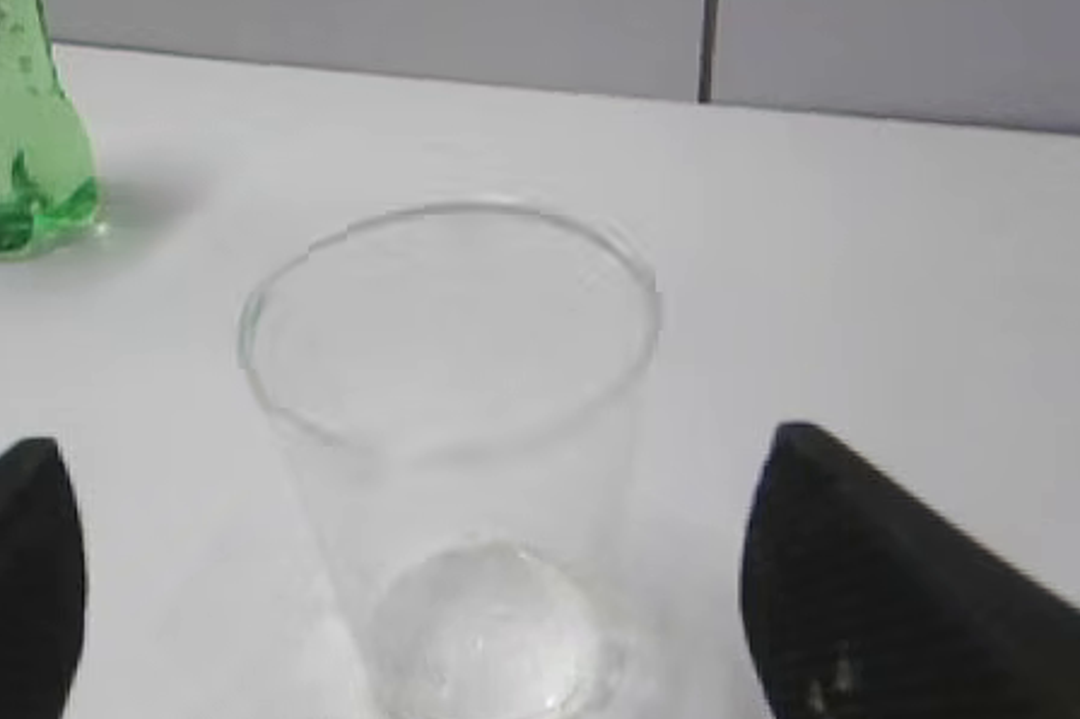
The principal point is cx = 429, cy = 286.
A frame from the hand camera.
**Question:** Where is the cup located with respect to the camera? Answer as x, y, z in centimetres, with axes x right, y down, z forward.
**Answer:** (0.5, 1.6, 26.4)

